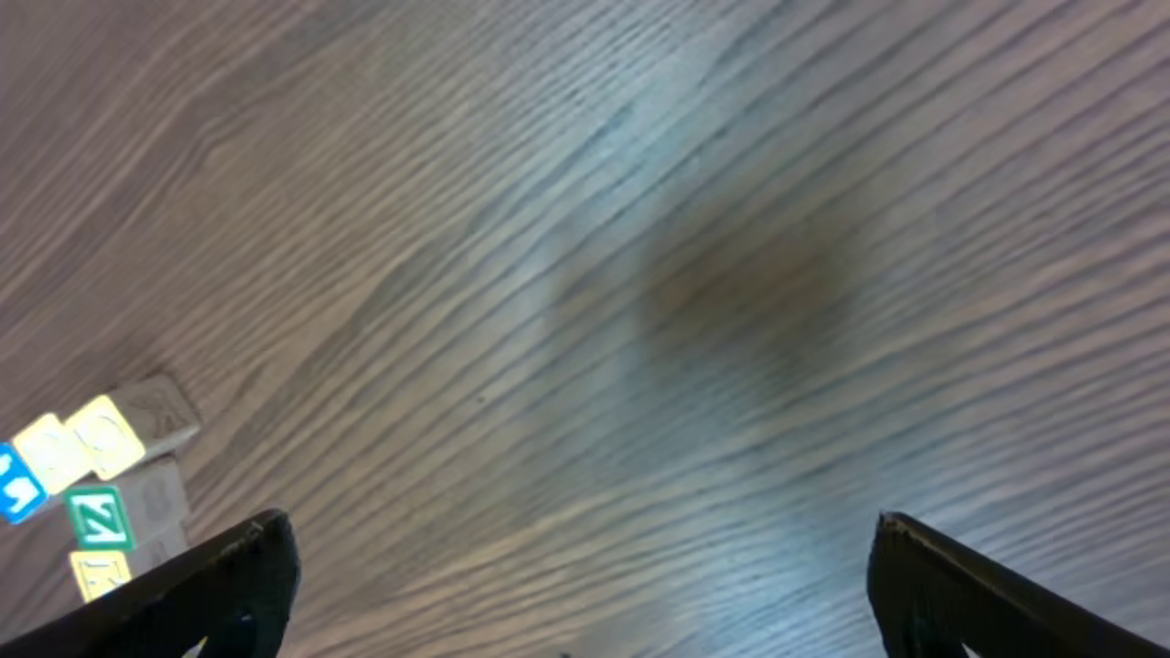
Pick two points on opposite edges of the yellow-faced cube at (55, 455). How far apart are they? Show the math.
Actual size ≈ 2.9 cm
Edges: (33, 424), (74, 481)
Size in pixels = √((74 - 33)² + (481 - 424)²) = 70 px
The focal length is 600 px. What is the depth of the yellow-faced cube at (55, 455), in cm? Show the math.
Depth = focal length · actual size / size in pixels = 600 · 2.9 / 70 = 24.9 cm
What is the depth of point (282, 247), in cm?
24.5
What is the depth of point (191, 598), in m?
0.070
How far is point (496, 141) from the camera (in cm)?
21.9
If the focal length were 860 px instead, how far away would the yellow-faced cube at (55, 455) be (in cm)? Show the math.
Depth = focal length · actual size / size in pixels = 860 · 2.9 / 70 = 35.6 cm
